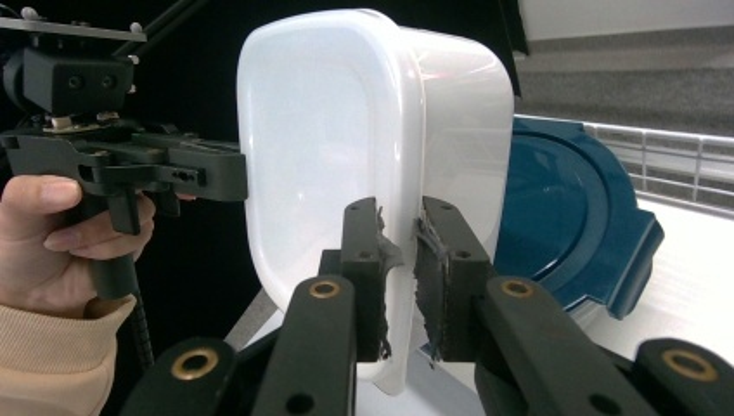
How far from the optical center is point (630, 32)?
5.127ft

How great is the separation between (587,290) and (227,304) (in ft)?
4.819

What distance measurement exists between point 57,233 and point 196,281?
121.2 centimetres

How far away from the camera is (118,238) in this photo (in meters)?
0.239

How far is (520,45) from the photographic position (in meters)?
1.957

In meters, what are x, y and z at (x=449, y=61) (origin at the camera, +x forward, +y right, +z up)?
(0.126, 0.028, 0.049)

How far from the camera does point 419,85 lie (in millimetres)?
97

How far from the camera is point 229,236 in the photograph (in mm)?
1349

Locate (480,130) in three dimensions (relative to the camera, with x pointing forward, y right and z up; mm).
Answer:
(147, 45, 30)

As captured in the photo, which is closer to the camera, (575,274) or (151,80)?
(575,274)

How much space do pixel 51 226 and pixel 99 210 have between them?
0.084ft

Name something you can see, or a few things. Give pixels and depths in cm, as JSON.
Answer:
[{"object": "container", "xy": [329, 148], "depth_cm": 14.5}, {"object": "lid", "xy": [561, 226], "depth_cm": 18.6}]

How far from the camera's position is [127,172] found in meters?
0.177

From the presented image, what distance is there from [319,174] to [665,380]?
0.127 metres

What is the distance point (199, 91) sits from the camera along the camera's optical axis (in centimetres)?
108.2

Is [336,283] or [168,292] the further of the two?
[168,292]

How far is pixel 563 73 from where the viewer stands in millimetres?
1816

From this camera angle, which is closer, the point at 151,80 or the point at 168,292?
the point at 151,80
